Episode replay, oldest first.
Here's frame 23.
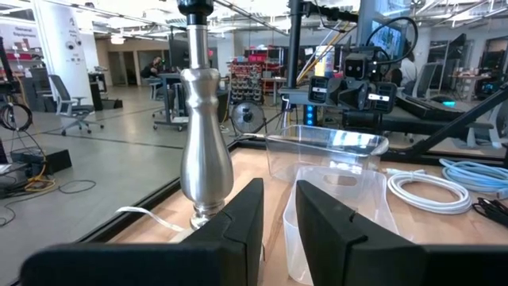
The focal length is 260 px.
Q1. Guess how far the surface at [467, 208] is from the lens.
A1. 38.4 cm.

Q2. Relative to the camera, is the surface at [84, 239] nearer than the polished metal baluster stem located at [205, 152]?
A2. No.

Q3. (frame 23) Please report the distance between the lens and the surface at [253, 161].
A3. 62.1 cm.

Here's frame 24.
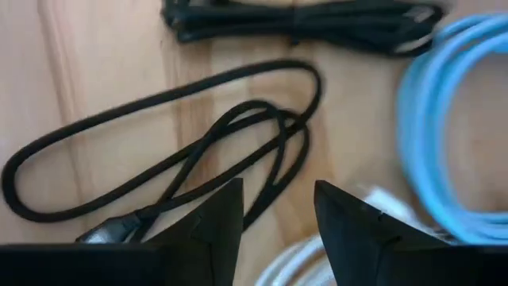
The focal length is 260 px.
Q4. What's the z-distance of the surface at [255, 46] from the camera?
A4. 14.7 cm.

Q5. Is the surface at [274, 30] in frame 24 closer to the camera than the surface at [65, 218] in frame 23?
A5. Yes.

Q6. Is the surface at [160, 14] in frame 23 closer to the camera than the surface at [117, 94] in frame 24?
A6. No.

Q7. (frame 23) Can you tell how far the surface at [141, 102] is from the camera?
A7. 524.8 cm.

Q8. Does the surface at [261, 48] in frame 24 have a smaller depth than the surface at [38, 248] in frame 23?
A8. Yes.

